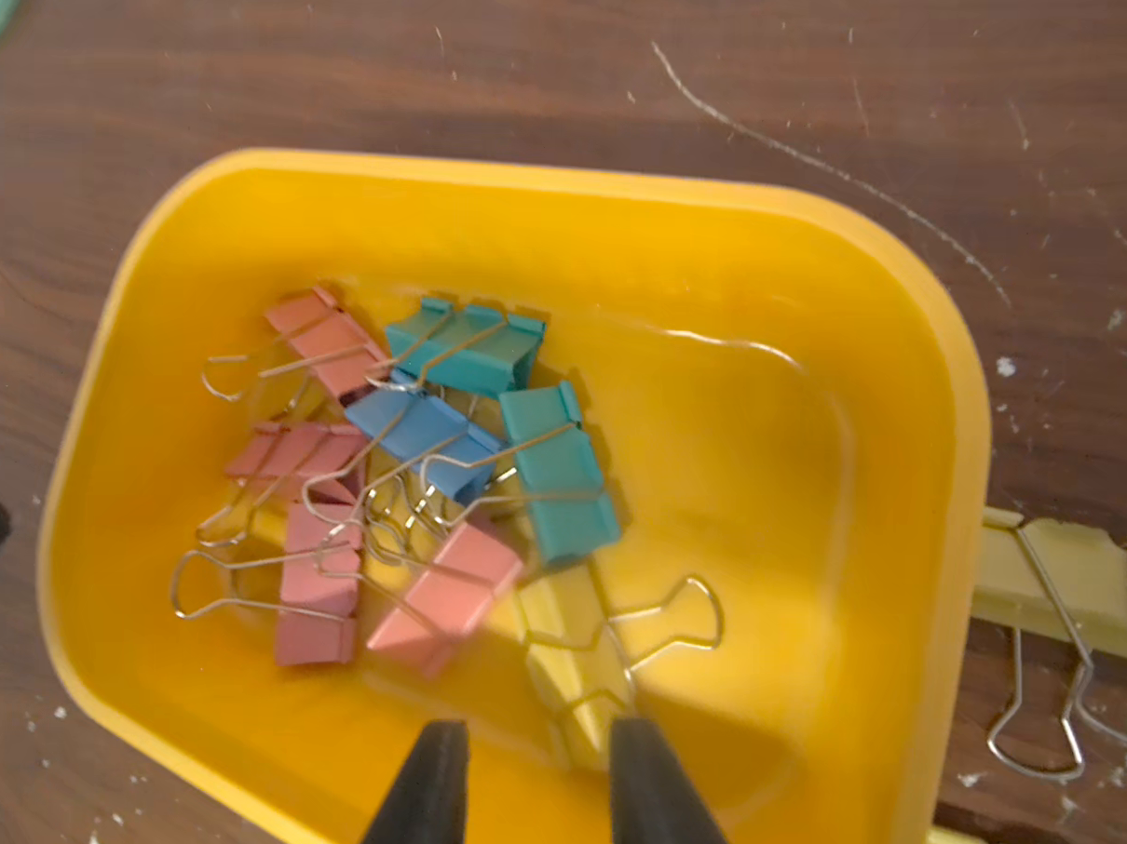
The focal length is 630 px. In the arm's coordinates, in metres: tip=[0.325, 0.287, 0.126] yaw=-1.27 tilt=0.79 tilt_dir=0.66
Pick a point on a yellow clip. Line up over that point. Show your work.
Yellow clip: at (574, 662)
Where the gripper would land: (622, 673)
Offset right in the picture ≈ -0.014 m
Offset up in the picture ≈ 0.002 m
Picture right, in the arm's axes = (cos(yaw), sin(yaw)) = (cos(-1.27), sin(-1.27)) = (0.296, -0.955)
Picture up, in the arm's axes = (-sin(yaw), cos(yaw)) = (0.955, 0.296)
Move = offset right × picture right + offset up × picture up = -0.014 × (0.296, -0.955) + 0.002 × (0.955, 0.296) = (-0.002, 0.014) m
Target = tip + move = (0.325, 0.287) + (-0.002, 0.014) = (0.323, 0.301) m
Length of the move = √((-0.002)² + 0.014²) = 0.014 m
Lined up to begin with (within 0.02 m)? 0.014 < 0.02, so yes
